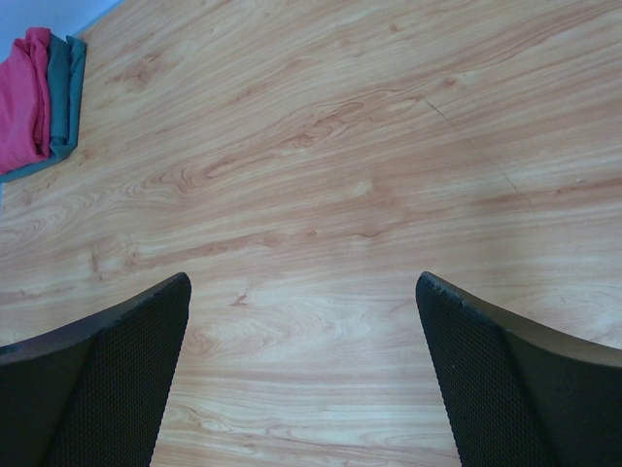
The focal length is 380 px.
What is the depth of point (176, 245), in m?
0.467
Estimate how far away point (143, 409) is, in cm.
10.6
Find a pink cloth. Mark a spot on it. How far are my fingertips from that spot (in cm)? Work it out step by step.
Where the fingertips would meet: pixel (304, 283), depth ≈ 14.9 cm
Pink cloth: pixel (24, 94), depth ≈ 61.2 cm
Forward = object depth - fingertip depth = 61.2 - 14.9 = 46.3 cm
Right of the fingertips ≈ -46.3 cm
Down from the fingertips ≈ -24.6 cm
Straight-line distance = √(forward² + right² + down²) = √(46.3² + (-46.3)² + (-24.6)²) = 69.9 cm
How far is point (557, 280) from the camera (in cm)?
26.5
